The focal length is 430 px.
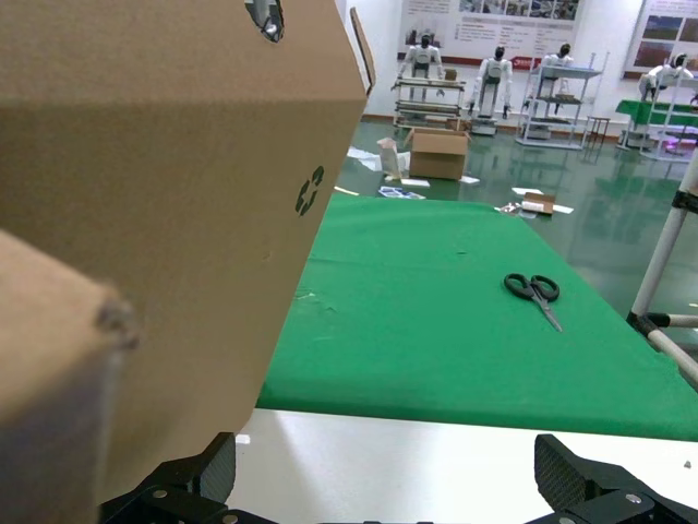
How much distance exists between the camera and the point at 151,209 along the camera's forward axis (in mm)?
116

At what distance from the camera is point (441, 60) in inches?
216.65

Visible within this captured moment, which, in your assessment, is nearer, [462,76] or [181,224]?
[181,224]

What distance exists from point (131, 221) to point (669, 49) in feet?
22.98

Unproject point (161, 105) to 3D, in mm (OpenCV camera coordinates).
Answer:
(-46, -39, 103)

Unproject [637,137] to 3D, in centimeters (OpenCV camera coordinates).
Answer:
(358.4, -159.9, 529.3)

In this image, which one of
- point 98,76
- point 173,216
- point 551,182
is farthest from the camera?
point 551,182

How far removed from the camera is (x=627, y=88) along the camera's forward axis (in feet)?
17.75

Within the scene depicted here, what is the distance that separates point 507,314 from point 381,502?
34.7 cm

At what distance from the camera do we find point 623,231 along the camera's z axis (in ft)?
9.94

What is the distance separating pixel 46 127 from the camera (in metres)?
0.08

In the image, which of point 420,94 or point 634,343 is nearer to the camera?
point 634,343

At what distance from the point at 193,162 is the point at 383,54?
19.907 ft

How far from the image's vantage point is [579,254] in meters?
2.62

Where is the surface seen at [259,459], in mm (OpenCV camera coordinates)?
(-76, 159, 348)

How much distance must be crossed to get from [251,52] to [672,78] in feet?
20.93

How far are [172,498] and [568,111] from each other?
20.900 feet

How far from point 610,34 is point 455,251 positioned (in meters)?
6.15

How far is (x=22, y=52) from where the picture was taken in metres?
0.07

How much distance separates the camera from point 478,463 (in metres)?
0.36

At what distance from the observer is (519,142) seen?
537.2cm

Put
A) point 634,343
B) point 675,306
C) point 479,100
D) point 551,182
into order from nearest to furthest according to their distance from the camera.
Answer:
point 634,343 → point 675,306 → point 551,182 → point 479,100

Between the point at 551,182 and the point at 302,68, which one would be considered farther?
the point at 551,182
